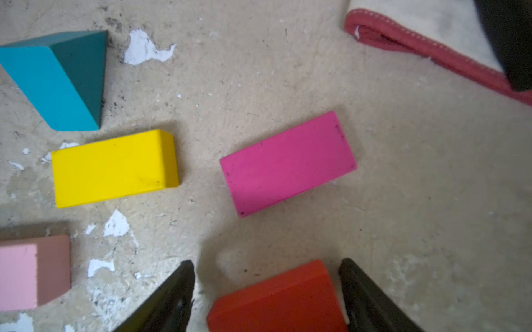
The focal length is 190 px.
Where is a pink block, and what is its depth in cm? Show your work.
Pixel: (302, 158)
Endpoints: (229, 189), (345, 139)
Size in the image = √((345 - 229)² + (189 - 139)²) = 126 px
Actual size ≈ 5.9 cm
Distance from the camera = focal length · actual size / size in the image = 190 · 5.9 / 126 = 8.9 cm
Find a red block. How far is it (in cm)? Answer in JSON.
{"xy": [292, 302], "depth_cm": 8.4}
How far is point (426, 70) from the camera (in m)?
0.10
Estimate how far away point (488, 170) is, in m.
0.10
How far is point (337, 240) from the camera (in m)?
0.10
